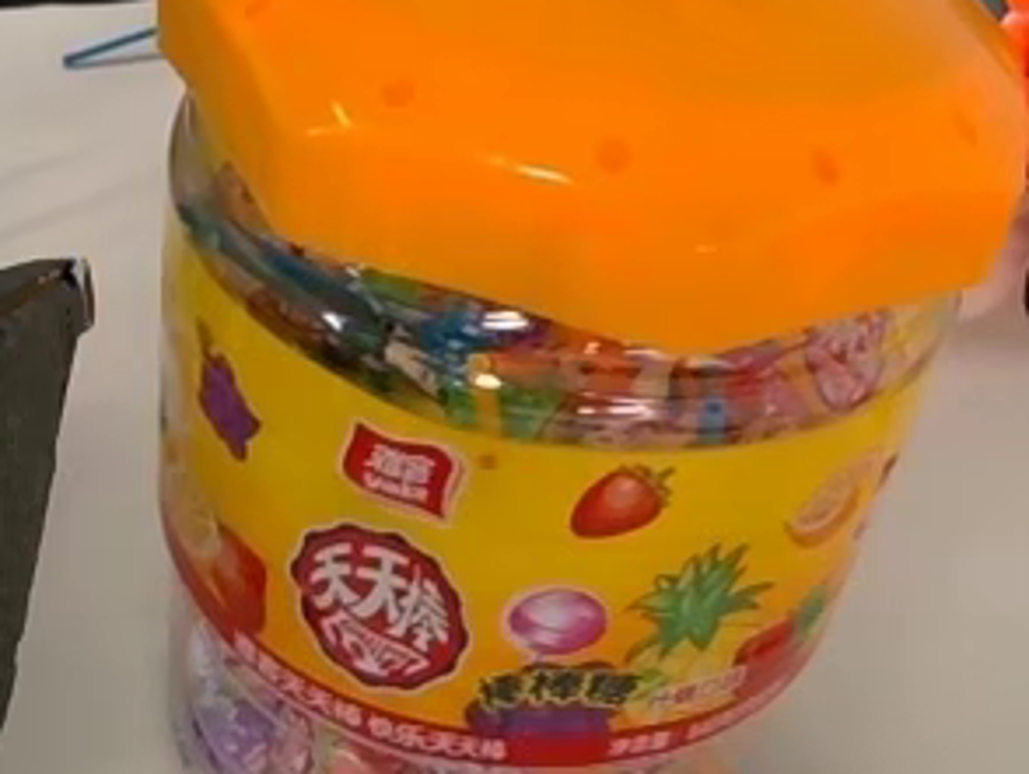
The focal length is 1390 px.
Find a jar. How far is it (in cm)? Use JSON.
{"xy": [544, 365], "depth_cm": 17.2}
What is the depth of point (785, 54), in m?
0.179
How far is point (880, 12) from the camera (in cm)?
19.4
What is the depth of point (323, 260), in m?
0.178
